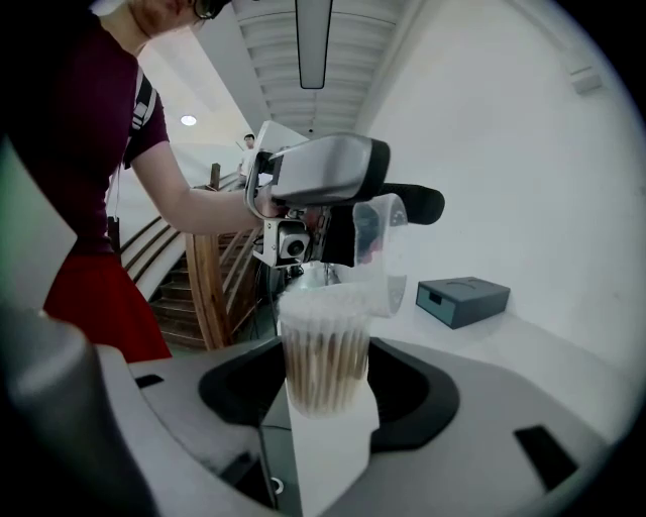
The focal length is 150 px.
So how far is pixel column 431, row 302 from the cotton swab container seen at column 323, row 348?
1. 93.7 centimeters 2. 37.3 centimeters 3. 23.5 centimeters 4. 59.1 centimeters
2
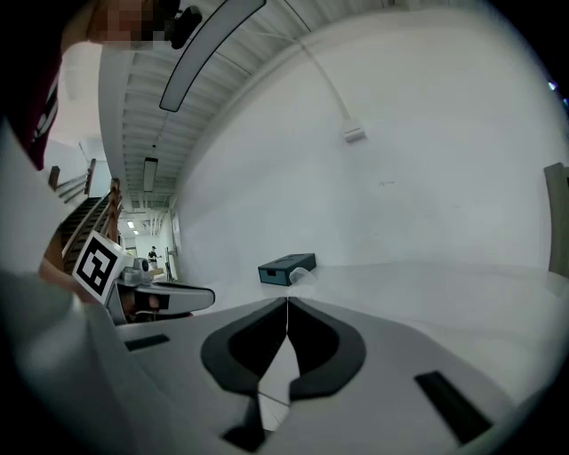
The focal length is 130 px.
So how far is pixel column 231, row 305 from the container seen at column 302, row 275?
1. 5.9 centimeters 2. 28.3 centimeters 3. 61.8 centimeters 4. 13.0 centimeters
2
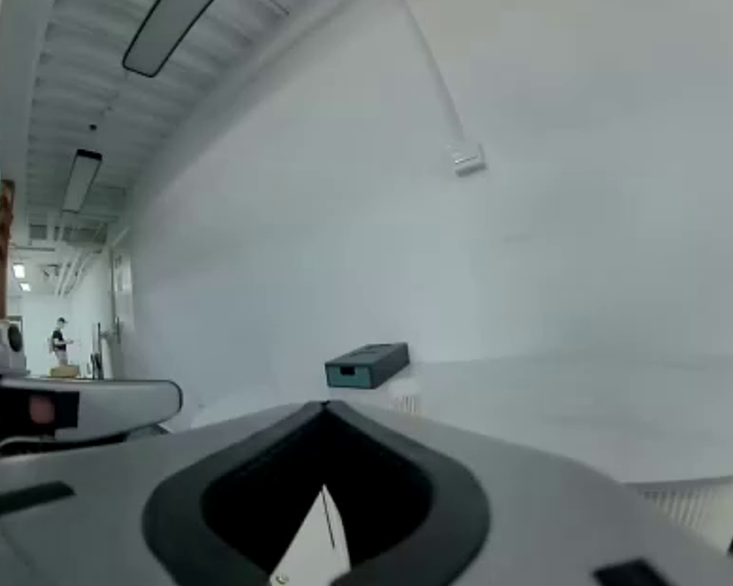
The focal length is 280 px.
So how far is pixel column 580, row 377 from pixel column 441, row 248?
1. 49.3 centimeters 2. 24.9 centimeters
1
